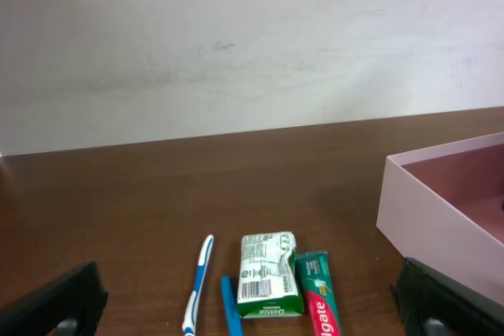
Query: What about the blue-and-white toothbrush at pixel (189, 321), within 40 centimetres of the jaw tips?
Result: yes
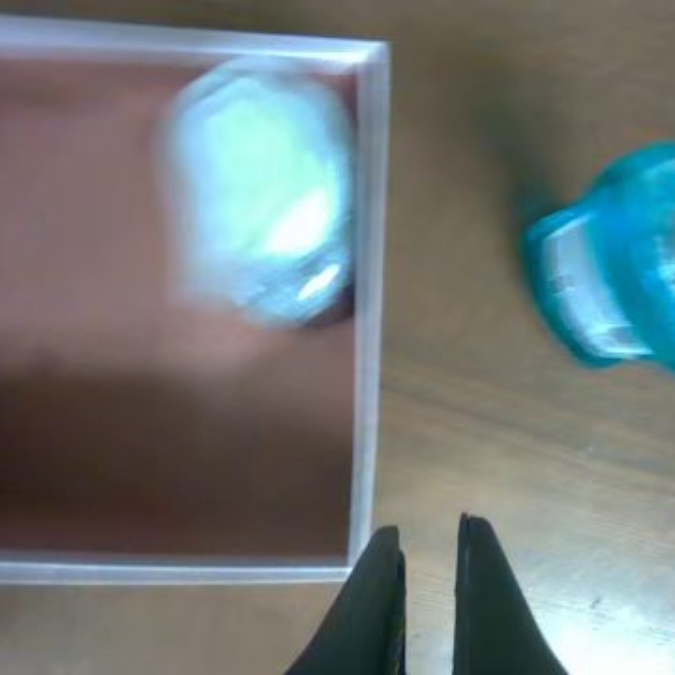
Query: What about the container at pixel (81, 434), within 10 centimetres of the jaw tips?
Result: no
